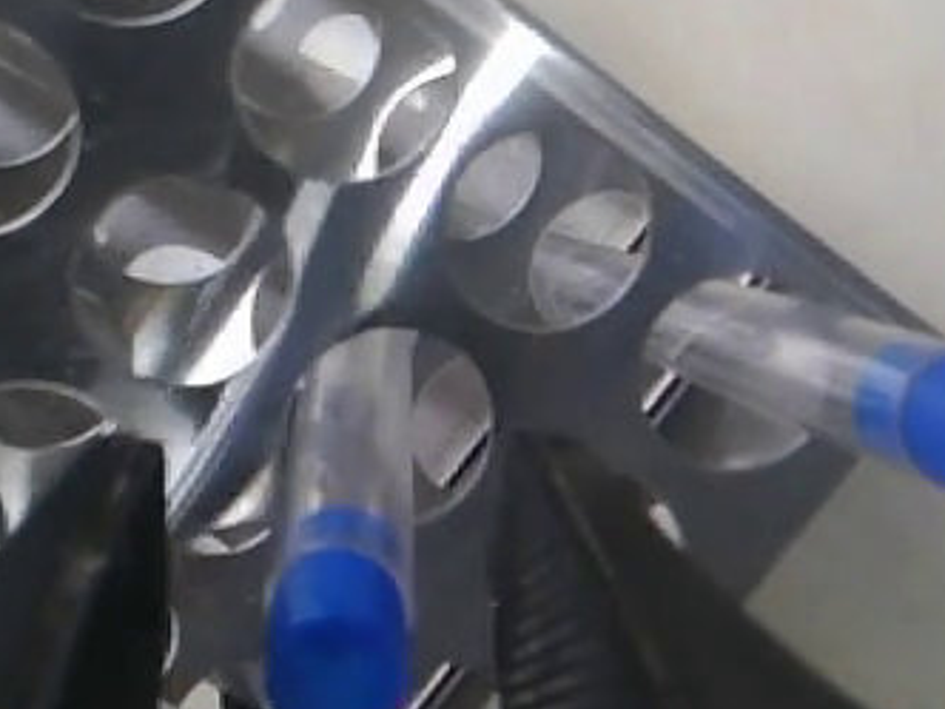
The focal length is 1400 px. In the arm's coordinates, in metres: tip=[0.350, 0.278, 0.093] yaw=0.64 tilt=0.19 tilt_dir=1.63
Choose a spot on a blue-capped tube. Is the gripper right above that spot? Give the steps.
Blue-capped tube: pixel (345, 605)
Going straight down, the gripper lands at: (340, 532)
Gap right in the image ≈ -0.001 m
Gap up in the image ≈ 0.000 m
Image right, in the arm's axes = (cos(yaw), sin(yaw)) = (cos(0.64), sin(0.64)) = (0.802, 0.597)
Image up, in the arm's axes = (-sin(yaw), cos(yaw)) = (-0.597, 0.802)
Move = gap right × image right + gap up × image up = -0.001 × (0.802, 0.597) + 0.000 × (-0.597, 0.802) = (-0.001, -0.001) m
Goal = tip + move = (0.350, 0.278) + (-0.001, -0.001) = (0.349, 0.277) m
Length of the move = √((-0.001)² + (-0.001)²) = 0.001 m
Lined up (within 0.02 m)? 0.001 < 0.02, so yes
